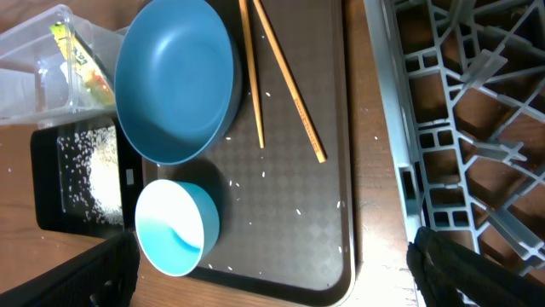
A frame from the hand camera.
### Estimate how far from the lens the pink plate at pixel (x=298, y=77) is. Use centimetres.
I can't see the pink plate here.

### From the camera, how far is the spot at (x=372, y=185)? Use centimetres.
roughly 26.7 centimetres

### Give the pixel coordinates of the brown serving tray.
(x=332, y=214)

